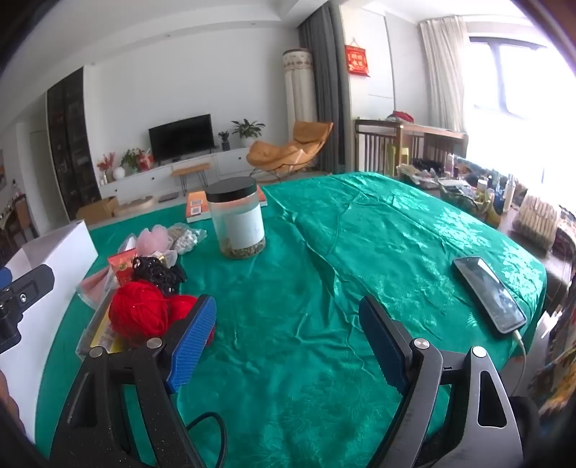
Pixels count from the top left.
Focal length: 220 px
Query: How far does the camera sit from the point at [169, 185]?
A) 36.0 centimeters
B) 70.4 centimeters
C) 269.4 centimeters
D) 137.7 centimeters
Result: C)
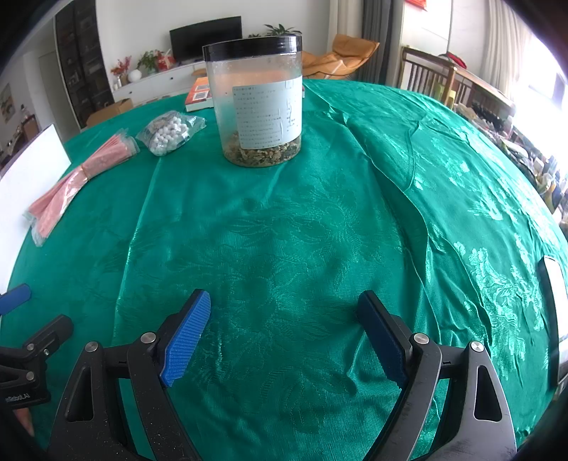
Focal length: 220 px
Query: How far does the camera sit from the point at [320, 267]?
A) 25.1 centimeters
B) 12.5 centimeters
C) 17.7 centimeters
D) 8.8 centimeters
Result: B)
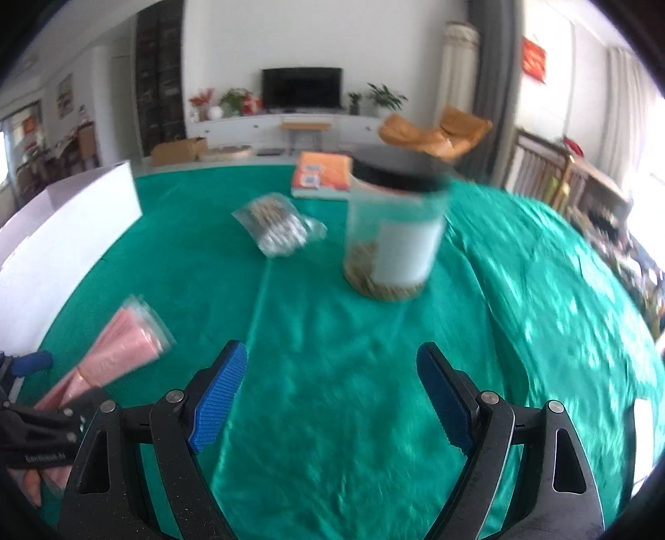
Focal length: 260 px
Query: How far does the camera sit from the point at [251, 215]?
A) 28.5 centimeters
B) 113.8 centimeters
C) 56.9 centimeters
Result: A)
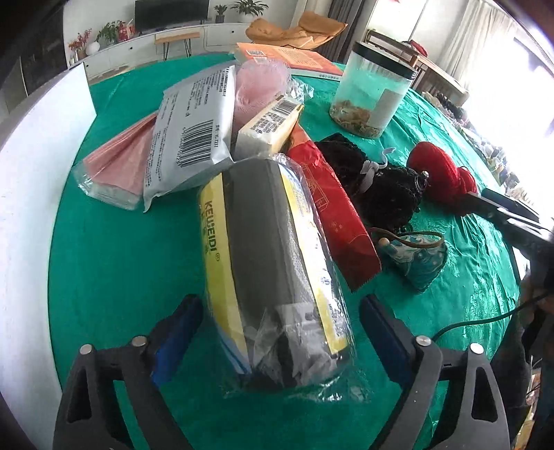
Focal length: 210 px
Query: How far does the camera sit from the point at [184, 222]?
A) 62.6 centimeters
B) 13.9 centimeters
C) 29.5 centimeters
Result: B)
